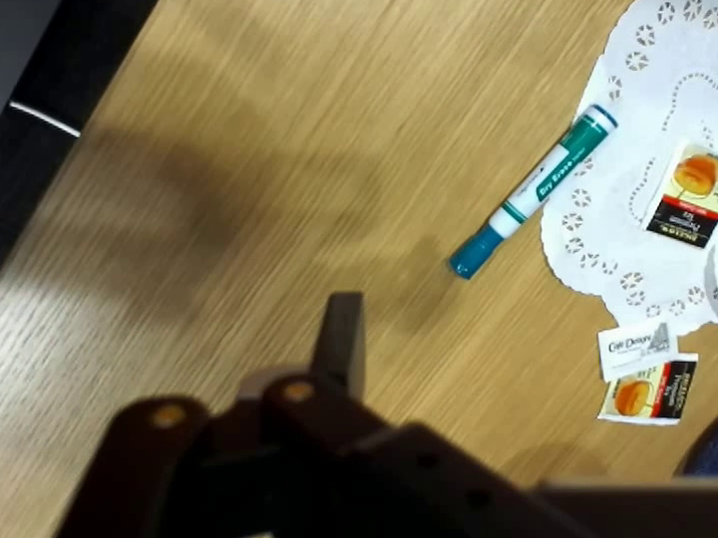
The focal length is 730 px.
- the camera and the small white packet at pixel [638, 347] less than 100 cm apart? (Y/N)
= Y
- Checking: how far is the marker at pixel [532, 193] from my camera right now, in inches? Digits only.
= 16.5
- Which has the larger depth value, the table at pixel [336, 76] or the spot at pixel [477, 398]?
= spot at pixel [477, 398]
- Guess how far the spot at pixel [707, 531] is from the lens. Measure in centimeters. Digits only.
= 8.6
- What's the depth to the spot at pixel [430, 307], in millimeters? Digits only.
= 463
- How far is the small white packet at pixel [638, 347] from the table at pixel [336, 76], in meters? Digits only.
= 0.270
